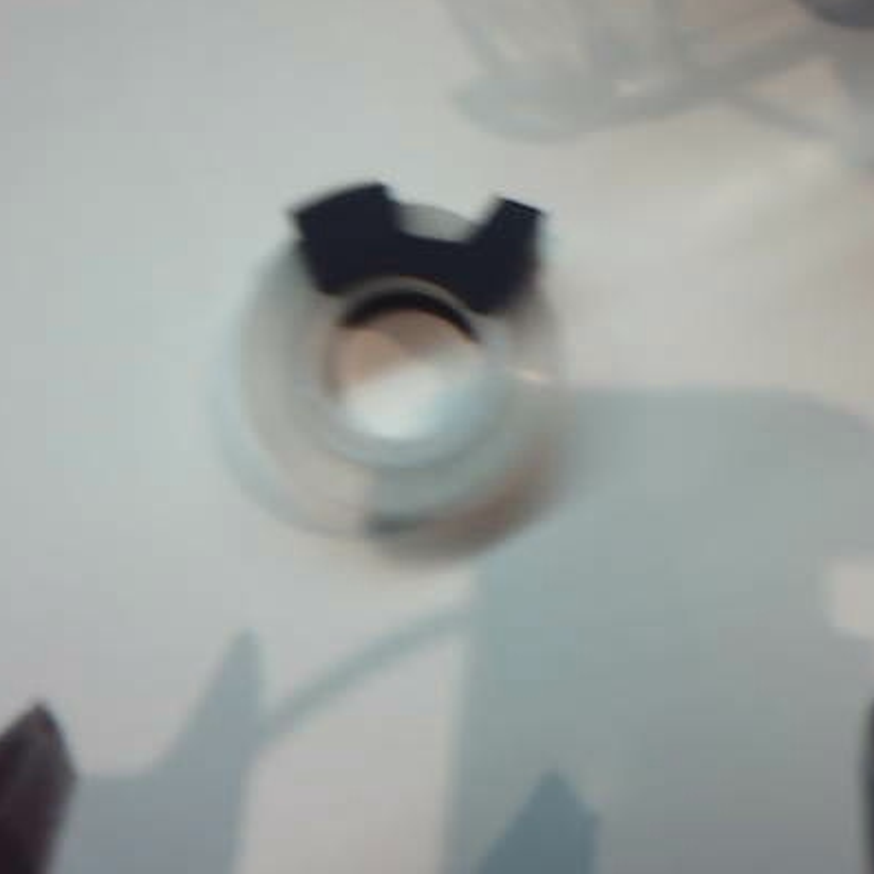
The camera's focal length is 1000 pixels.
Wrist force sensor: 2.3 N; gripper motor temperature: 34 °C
Tell me how much farther the gripper must advance to line up with the tape roll at (398,393). [centimeters]
Answer: About 7.6 cm.
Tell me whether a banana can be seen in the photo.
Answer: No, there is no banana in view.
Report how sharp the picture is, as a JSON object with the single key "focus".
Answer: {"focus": "blurry"}
My fingers vs the tape roll at (398,393): how far apart, left to right? [centimeters]
Answer: Estimate: 1.8 cm left.
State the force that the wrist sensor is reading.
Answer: The wrist force sensor reads 2.3 N.
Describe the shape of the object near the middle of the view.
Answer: It is round and ring-like, with a circular opening in its centre.
